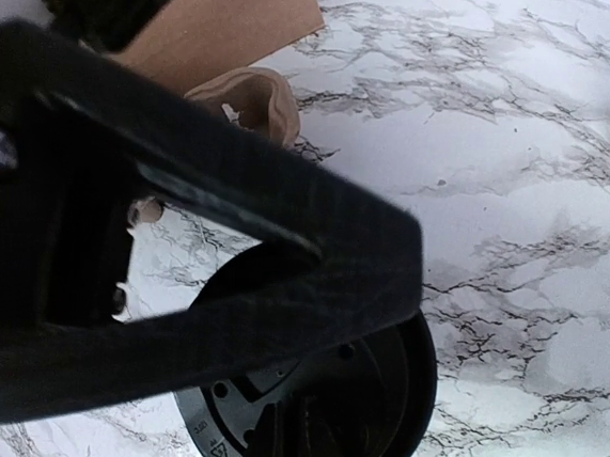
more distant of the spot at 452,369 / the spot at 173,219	The spot at 173,219
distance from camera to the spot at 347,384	3.6 inches
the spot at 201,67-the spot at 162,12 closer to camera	The spot at 162,12
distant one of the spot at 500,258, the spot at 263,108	The spot at 263,108
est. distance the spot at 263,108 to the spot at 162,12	4.7 inches
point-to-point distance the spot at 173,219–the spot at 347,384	8.9 inches
